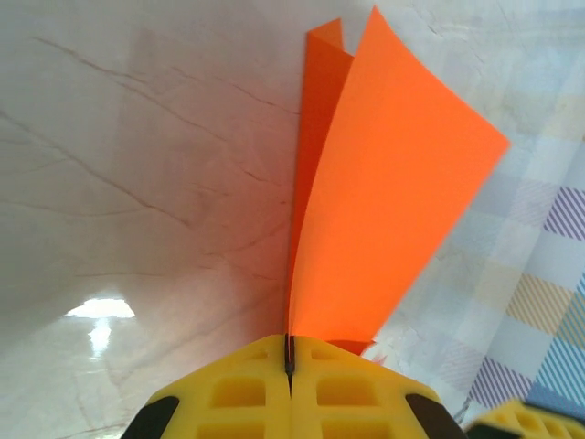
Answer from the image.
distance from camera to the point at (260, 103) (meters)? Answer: 0.110 m
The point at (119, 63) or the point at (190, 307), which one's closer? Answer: The point at (119, 63)
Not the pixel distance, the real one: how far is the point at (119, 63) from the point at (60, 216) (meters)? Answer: 0.037 m
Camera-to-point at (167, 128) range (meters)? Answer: 0.092 m
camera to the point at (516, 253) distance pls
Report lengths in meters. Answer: 0.513 m
